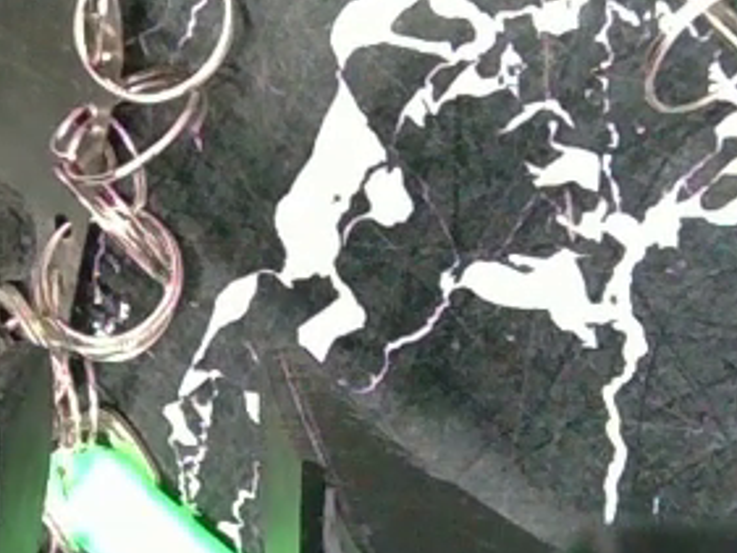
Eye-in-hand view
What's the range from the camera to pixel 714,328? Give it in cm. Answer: 14.5 centimeters
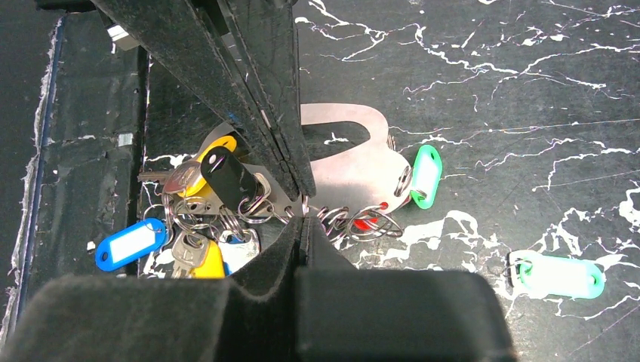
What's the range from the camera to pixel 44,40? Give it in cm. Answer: 24.8 centimeters
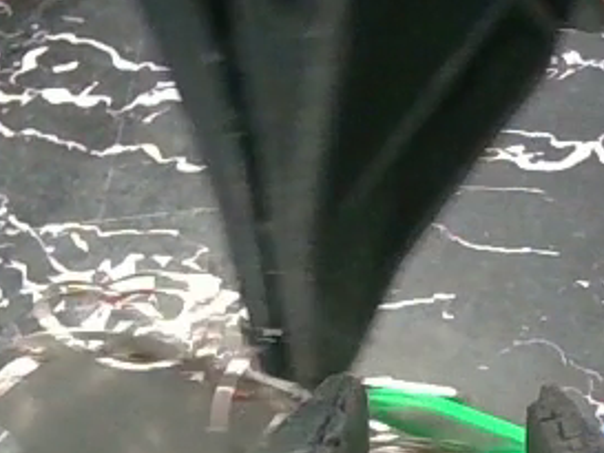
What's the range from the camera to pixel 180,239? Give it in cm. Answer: 36.6 centimeters
